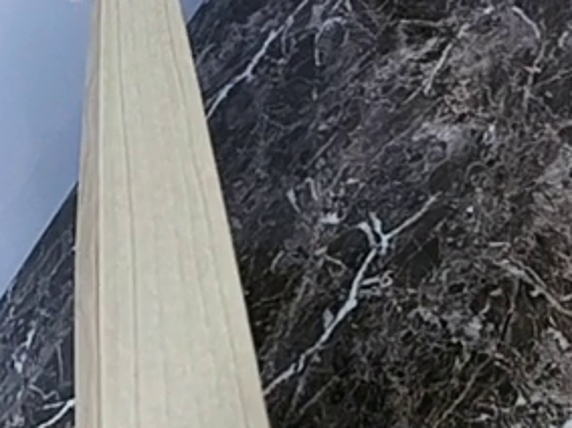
> Determine whether the point at (344, 253) or the point at (33, 412) is closer to the camera.
The point at (344, 253).
> whats closer to the camera the point at (77, 27) or the point at (358, 299)
The point at (358, 299).
> Tell me the distance between the camera and the point at (560, 380). A rough figure will do. Say it as you would aloud.
Thirteen inches.
> Taking 31 inches as the threshold, is the point at (49, 396) beyond it from the camera?
No.
> Measure how far the point at (233, 194) and the point at (33, 412) are from each other. A rough figure will do. Say it as you would aloud.
Ten inches.
> Please tell me the depth of the point at (233, 194) as seen from the camera. A rough figure will do. Say it as you would aloud.
Twenty-one inches.
